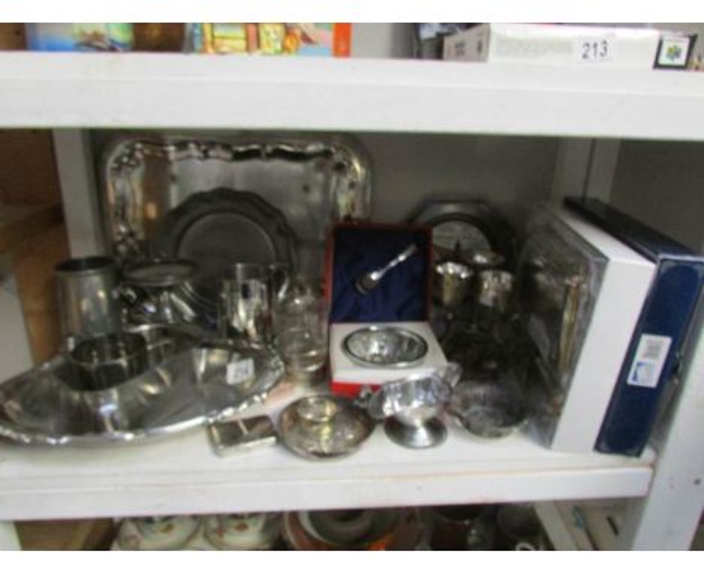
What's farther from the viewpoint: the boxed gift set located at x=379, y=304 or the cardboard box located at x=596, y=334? the boxed gift set
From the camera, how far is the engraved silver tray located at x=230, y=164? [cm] ~94.6 cm
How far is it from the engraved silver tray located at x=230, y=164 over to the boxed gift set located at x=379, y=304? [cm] ~31.0 cm
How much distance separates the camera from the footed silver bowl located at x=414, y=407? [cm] ~72.3 cm
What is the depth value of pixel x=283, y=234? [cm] ~96.7 cm
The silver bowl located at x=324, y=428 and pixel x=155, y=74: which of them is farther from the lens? the silver bowl located at x=324, y=428
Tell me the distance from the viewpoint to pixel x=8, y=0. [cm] ~73.8 cm
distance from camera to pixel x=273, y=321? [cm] ~87.4 cm
